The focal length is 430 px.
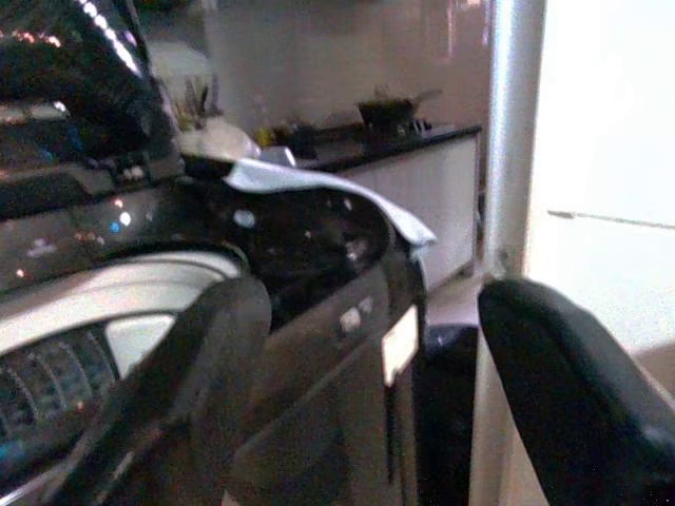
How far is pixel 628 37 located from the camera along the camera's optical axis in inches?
12.23

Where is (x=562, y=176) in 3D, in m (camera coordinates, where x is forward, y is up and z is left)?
(0.370, 0.069, -0.194)

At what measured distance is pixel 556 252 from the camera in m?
0.398

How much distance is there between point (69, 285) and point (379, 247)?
0.444 metres

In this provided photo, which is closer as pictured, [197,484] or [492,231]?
[197,484]

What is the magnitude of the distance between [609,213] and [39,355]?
29.22 inches

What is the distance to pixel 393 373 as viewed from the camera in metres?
0.422

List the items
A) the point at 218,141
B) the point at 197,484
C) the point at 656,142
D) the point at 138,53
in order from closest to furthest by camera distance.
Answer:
the point at 197,484 < the point at 656,142 < the point at 138,53 < the point at 218,141

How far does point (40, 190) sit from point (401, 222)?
43.7 centimetres

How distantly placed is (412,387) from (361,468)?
0.101m

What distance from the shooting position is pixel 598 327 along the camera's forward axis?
0.071 metres

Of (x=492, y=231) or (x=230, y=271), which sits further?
(x=230, y=271)

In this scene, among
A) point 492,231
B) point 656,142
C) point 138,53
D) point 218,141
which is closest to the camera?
point 656,142

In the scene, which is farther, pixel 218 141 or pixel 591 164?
pixel 218 141

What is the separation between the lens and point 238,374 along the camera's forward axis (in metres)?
0.079

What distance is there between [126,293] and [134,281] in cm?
2.5

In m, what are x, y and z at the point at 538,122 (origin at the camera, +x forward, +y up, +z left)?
(0.363, 0.114, -0.170)

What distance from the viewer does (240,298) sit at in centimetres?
8.7

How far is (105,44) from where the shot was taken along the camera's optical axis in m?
0.525

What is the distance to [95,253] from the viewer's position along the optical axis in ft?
1.859

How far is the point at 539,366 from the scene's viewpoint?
76mm

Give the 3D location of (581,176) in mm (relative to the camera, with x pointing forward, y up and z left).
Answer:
(361, 67, -206)

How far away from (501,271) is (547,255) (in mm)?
48
